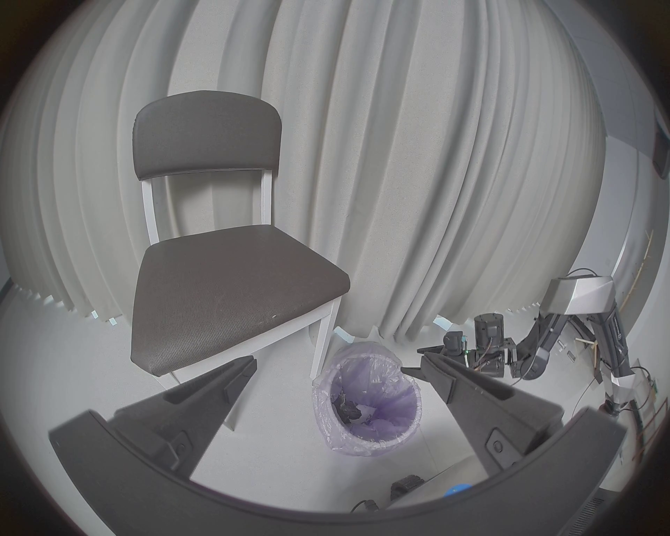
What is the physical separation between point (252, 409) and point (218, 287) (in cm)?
44.5

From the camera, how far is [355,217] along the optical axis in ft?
1.506

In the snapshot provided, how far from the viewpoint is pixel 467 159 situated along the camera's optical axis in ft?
1.273

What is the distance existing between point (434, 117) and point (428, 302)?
63.2 cm

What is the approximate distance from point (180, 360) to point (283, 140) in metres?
0.524

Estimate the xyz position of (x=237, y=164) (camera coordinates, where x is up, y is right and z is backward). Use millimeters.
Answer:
(283, -261, -409)

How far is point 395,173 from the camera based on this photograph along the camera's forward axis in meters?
0.458

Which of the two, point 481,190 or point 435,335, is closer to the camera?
point 481,190

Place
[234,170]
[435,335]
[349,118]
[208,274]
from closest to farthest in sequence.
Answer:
[208,274] < [349,118] < [234,170] < [435,335]

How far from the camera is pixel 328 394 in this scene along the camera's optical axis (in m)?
0.334

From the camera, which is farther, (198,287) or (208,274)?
(208,274)

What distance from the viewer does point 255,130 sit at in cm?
38.7

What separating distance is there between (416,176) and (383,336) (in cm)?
66.0

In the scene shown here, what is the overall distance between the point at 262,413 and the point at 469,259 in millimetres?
986

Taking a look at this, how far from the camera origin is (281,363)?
598 mm

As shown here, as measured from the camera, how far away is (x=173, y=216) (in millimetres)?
423

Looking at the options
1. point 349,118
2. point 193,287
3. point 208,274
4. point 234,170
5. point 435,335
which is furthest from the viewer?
point 435,335

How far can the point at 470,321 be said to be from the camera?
0.995 meters

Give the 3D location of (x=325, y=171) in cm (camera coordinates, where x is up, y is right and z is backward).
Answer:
(26.6, -2.4, -45.5)

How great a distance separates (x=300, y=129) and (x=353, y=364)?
60.6 centimetres

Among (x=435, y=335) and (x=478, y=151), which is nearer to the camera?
(x=478, y=151)

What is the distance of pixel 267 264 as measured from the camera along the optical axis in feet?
1.115

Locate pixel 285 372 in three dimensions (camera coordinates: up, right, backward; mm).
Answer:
(-368, -170, -571)
